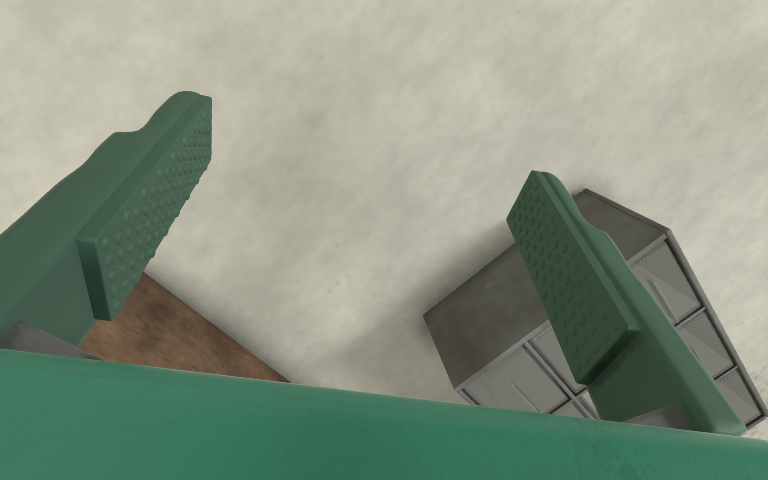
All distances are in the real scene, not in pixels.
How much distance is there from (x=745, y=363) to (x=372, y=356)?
717 millimetres

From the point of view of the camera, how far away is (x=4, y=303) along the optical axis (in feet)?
0.196

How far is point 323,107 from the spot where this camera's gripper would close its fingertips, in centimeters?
39.9

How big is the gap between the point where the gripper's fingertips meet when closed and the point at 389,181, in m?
0.421

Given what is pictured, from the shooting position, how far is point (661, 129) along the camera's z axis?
1.946 feet

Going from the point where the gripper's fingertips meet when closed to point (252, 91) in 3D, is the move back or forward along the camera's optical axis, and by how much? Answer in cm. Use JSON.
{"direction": "forward", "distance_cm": 35.0}

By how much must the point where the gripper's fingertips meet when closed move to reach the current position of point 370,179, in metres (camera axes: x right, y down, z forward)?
(-0.014, -0.053, 0.413)

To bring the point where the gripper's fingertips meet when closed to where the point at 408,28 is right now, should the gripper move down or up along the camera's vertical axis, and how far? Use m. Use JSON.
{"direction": "up", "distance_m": 0.218}

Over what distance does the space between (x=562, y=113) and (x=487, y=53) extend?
0.432 ft

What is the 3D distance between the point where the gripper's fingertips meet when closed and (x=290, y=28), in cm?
40.4

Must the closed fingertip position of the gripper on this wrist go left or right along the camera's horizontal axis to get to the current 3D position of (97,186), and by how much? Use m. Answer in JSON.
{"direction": "left", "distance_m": 0.052}

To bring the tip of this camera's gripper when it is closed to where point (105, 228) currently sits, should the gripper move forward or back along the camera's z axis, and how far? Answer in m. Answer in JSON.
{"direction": "back", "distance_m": 0.067}

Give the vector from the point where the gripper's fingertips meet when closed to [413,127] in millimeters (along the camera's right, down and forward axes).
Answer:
(40, -116, 395)

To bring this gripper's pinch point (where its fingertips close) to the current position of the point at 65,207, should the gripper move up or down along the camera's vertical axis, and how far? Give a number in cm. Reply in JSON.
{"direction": "down", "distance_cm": 1.9}

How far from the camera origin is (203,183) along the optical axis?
1.728 ft

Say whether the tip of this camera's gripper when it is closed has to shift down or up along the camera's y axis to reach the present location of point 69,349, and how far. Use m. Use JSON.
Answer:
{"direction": "down", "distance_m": 0.041}

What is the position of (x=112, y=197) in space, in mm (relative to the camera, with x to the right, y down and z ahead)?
(-53, -8, 83)

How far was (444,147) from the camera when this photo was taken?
1.823 ft

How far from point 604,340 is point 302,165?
47.9 cm

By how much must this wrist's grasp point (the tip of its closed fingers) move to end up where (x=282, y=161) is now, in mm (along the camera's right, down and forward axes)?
(-123, -72, 387)
